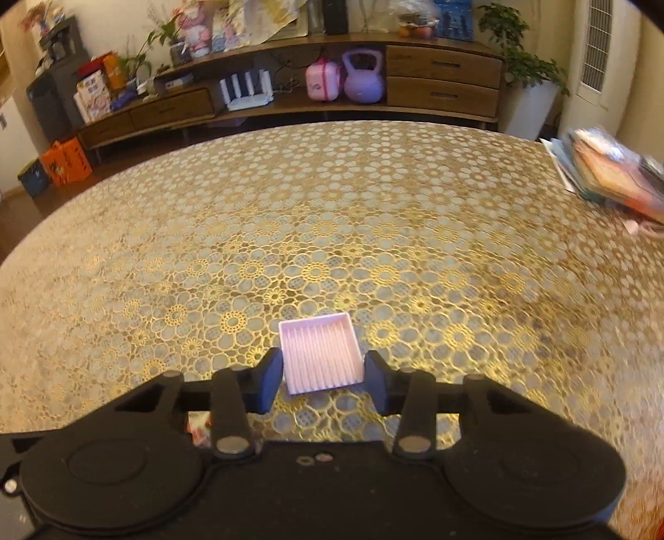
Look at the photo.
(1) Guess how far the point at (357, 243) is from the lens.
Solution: Around 23.7 centimetres.
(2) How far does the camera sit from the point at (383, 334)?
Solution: 18.7 centimetres or so.
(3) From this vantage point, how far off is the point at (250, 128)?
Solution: That's 148.6 centimetres.
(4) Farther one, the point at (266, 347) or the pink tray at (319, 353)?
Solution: I think the point at (266, 347).
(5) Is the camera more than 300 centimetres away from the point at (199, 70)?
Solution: no
